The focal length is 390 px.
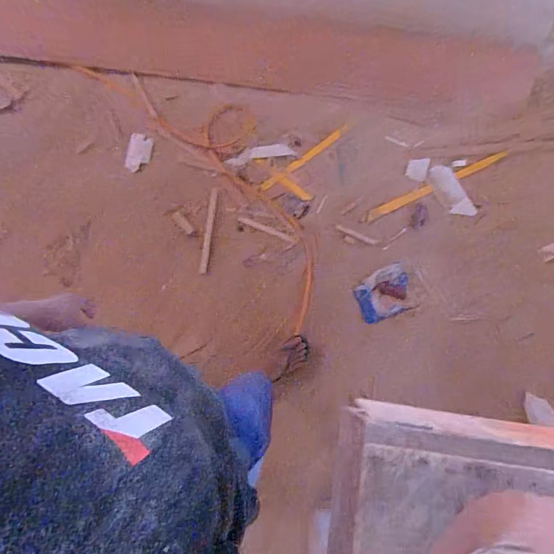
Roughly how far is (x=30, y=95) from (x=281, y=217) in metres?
1.252

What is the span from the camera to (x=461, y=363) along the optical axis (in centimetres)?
145.4

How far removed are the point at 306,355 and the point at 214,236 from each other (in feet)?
1.989

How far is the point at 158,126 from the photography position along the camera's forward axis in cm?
167.6

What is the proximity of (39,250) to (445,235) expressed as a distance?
1612 mm

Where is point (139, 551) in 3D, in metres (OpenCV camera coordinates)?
(-0.094, 0.187, 0.269)

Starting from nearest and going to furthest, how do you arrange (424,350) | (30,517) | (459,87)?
(30,517) < (424,350) < (459,87)

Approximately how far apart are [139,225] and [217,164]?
0.407m

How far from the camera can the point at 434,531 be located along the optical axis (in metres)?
0.614

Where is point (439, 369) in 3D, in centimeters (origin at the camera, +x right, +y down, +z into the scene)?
(60.3, 34.1, 144.8)

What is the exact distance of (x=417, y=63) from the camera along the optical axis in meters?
1.680

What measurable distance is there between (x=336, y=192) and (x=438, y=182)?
1.406 feet

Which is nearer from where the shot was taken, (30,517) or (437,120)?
(30,517)

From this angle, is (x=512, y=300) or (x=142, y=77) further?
(x=142, y=77)

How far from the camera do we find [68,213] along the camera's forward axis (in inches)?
64.73

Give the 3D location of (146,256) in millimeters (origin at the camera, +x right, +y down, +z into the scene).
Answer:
(-533, -85, 1618)

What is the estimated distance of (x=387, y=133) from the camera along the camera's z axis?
5.512 feet

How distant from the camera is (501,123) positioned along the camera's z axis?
1.677 m

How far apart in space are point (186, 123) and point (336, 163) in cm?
66.0

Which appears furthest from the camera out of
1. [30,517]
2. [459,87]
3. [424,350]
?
[459,87]

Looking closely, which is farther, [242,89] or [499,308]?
[242,89]

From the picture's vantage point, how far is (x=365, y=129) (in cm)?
167.9

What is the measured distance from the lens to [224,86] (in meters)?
1.705
